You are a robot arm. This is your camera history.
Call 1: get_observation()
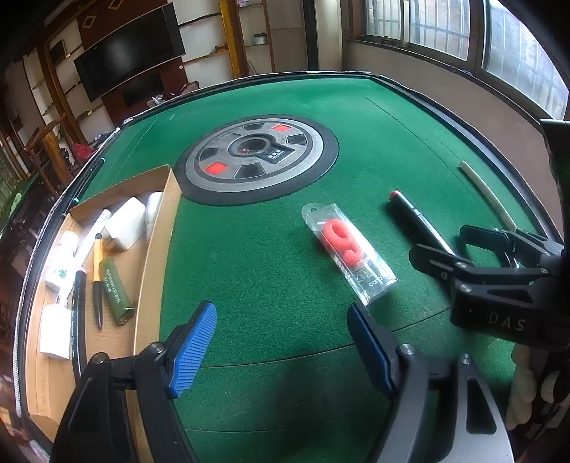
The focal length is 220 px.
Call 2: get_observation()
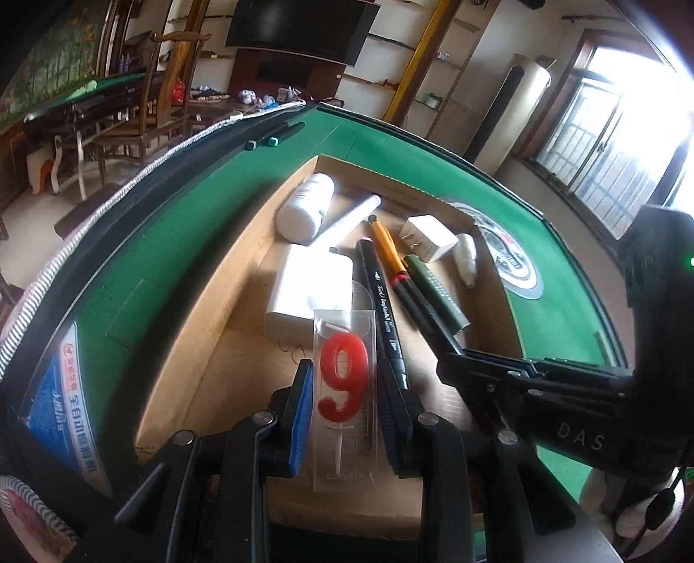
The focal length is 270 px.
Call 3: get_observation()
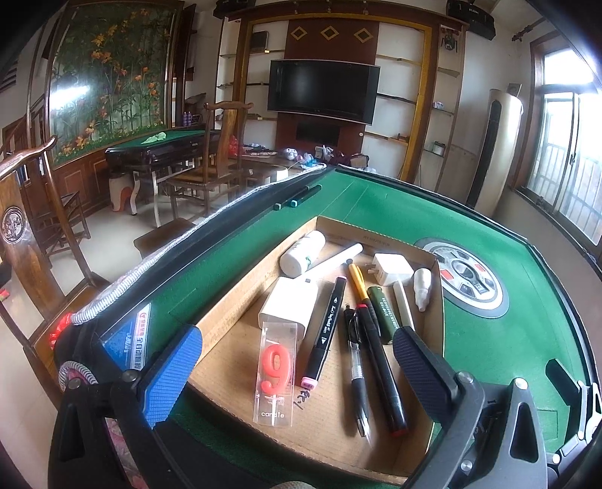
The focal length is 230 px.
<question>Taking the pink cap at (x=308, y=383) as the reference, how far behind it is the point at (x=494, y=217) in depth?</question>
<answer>1.439 m</answer>
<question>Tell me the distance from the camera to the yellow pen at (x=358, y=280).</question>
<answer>0.282 m</answer>
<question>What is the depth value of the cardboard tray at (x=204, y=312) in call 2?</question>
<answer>0.115 m</answer>
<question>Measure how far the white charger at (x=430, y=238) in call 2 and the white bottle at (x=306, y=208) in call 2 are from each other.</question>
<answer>0.120 m</answer>
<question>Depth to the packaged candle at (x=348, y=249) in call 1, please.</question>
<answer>0.159 m</answer>
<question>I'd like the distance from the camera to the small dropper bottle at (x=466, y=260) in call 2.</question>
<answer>0.248 m</answer>
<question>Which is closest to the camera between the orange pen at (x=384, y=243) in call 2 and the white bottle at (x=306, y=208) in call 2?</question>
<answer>The white bottle</answer>
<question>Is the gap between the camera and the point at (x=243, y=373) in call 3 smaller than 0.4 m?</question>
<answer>Yep</answer>
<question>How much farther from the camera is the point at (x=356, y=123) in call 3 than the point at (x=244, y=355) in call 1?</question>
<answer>2.004 m</answer>
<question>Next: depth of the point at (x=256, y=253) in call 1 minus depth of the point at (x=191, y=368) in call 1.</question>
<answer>0.103 m</answer>
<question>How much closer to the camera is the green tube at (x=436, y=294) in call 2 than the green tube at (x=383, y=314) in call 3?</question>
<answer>0.033 m</answer>
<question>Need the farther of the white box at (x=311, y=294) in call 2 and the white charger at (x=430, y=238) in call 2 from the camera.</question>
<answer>The white charger</answer>
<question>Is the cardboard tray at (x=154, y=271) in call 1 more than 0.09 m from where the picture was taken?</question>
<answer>Yep</answer>
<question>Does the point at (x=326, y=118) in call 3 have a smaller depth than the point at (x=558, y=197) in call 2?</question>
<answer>Nope</answer>
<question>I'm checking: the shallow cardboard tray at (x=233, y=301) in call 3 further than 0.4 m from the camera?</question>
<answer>Nope</answer>
